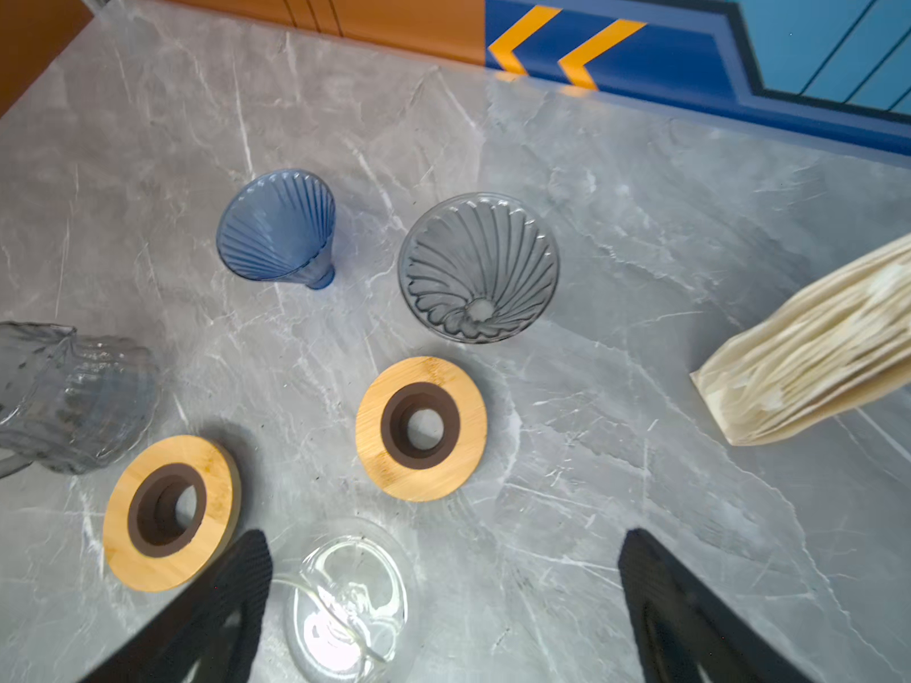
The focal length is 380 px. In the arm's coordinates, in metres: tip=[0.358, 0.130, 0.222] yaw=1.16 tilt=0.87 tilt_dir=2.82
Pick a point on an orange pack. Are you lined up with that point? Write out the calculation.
Orange pack: pixel (865, 330)
Spot straight below the gripper: (478, 518)
Offset right in the picture ≈ 0.219 m
Offset up in the picture ≈ 0.089 m
Picture right, in the arm's axes = (cos(yaw), sin(yaw)) = (cos(1.16), sin(1.16)) = (0.399, 0.917)
Picture up, in the arm's axes = (-sin(yaw), cos(yaw)) = (-0.917, 0.399)
Move = offset right · picture right + offset up · picture up = 0.219 · (0.399, 0.917) + 0.089 · (-0.917, 0.399) = (0.006, 0.236) m
New position = tip + move = (0.358, 0.130) + (0.006, 0.236) = (0.364, 0.366) m
Length of the move = √(0.006² + 0.236²) = 0.236 m
Lined up (within 0.02 m)? 0.236 ≥ 0.02, so no
